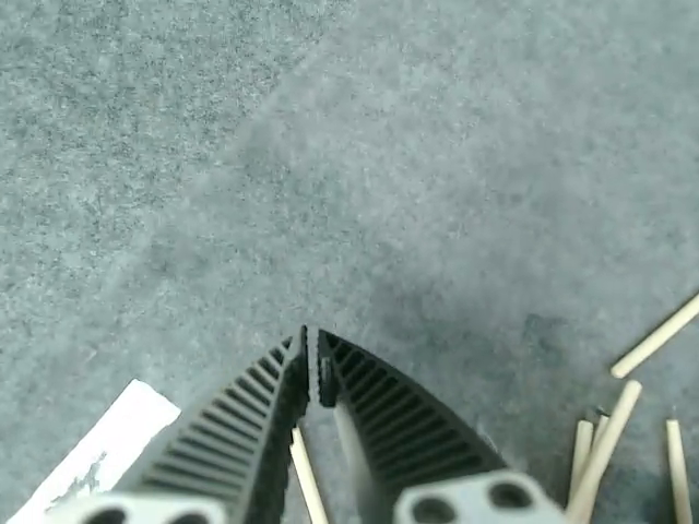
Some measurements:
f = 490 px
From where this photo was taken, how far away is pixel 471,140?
About 0.221 m
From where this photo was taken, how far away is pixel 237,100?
About 0.210 m
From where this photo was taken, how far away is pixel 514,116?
About 0.224 m
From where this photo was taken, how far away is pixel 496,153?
About 0.221 m
